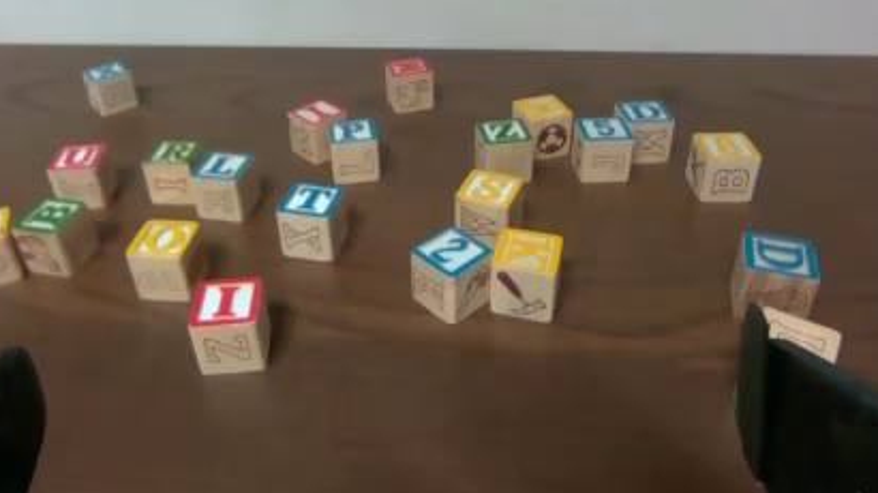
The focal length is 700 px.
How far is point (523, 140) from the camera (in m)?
0.415
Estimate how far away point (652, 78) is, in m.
0.547
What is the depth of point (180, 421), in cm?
29.1
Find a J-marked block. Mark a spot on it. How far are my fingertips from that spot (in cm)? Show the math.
Where the fingertips would meet: at (384, 413), depth ≈ 9.5 cm
J-marked block: at (450, 260), depth ≈ 32.3 cm
Forward = object depth − fingertip depth = 32.3 − 9.5 = 22.8 cm
Right of the fingertips ≈ 3.0 cm
Down from the fingertips ≈ 1.3 cm
Total distance = √(forward² + right² + down²) = √(22.8² + 3.0² + 1.3²) = 23.0 cm
